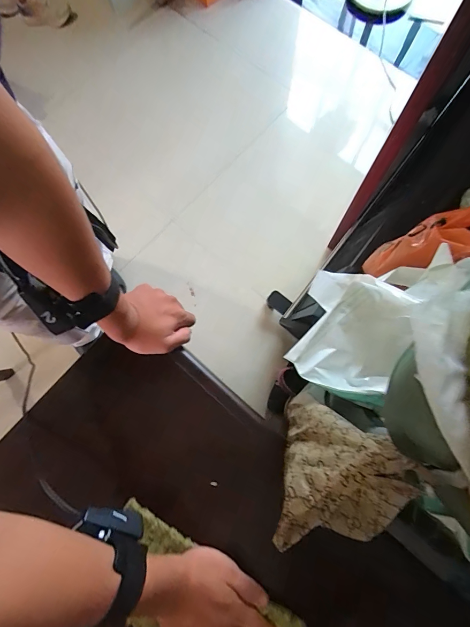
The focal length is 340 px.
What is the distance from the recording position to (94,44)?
1523 millimetres

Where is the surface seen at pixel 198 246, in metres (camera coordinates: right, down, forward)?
(-0.140, -0.260, 1.301)

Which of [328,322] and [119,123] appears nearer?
[328,322]

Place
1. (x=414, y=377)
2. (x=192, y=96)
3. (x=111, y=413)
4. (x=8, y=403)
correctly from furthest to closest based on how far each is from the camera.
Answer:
(x=192, y=96)
(x=8, y=403)
(x=111, y=413)
(x=414, y=377)

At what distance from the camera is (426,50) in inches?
54.33

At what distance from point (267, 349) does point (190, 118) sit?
4.212 ft

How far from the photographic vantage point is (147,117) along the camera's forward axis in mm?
1733

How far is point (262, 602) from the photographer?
14.44 inches

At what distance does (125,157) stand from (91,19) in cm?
56.8

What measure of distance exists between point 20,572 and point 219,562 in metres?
0.211

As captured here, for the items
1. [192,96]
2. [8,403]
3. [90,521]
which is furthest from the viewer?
[192,96]

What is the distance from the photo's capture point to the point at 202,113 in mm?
1682

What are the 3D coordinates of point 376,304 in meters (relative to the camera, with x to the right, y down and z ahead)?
(0.162, -0.010, 0.384)

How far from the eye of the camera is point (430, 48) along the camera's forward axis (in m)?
1.376

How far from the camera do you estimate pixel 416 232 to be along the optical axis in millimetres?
527

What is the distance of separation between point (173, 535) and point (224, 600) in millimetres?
83

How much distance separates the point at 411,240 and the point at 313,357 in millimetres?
276

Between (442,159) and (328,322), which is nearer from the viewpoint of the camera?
(328,322)

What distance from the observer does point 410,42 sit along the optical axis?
55.13 inches

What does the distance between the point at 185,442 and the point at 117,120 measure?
69.80 inches

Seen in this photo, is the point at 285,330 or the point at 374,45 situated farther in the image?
the point at 374,45

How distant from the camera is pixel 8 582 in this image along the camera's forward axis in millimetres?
229

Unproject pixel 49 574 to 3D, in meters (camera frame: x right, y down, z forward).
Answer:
(-0.139, 0.196, 0.253)
